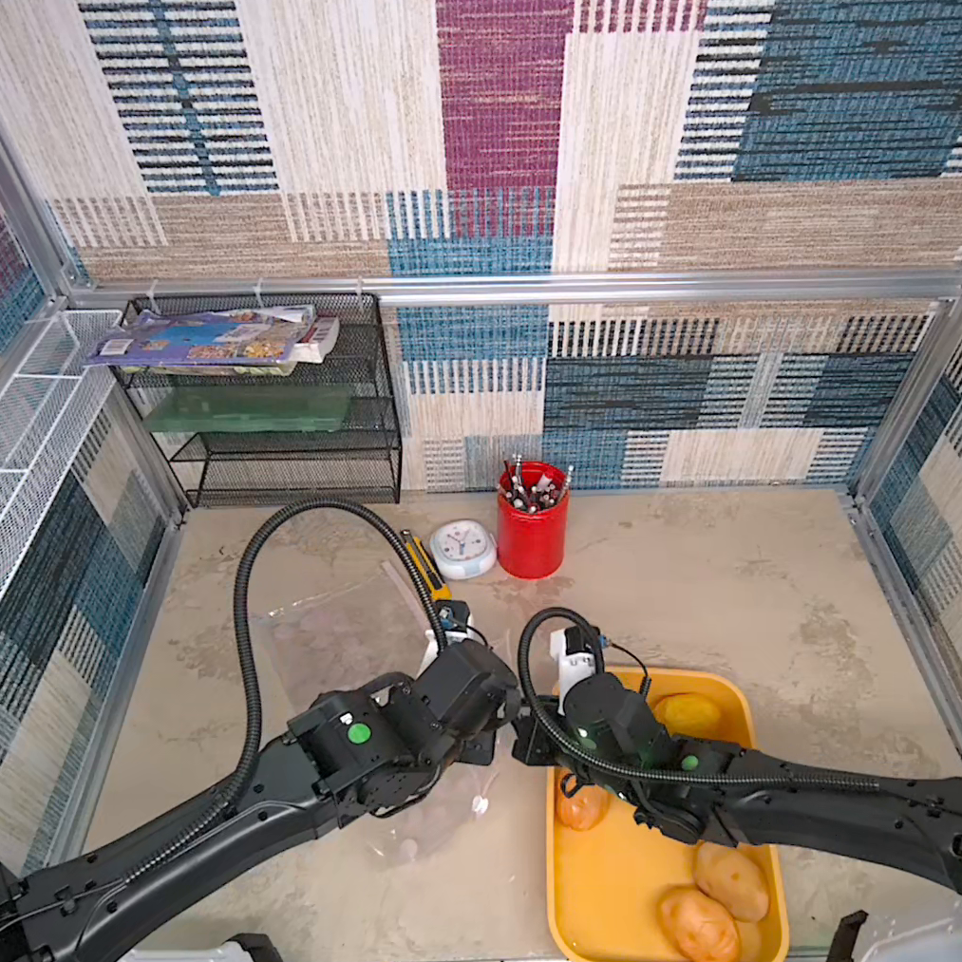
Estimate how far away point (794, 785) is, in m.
0.549
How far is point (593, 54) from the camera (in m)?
0.759
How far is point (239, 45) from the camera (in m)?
0.747
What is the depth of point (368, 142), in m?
0.821
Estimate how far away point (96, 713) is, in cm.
102.7
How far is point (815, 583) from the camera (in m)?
1.123
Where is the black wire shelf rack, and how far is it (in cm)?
(317, 428), 95.6 cm
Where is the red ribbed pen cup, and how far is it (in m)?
(531, 515), 1.011 m
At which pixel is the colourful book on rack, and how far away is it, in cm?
(242, 339), 83.3 cm
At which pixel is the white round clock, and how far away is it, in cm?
(459, 550), 111.6 cm
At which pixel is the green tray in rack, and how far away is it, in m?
(213, 406), 1.001 m
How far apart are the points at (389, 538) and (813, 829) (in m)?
0.401
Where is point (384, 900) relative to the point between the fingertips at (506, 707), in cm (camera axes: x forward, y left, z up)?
0.7, 14.1, -22.3
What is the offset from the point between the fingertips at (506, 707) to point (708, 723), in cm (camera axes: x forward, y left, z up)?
9.1, -25.7, -3.7
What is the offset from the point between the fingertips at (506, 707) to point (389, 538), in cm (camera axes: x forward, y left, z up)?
-19.9, 10.4, 18.5
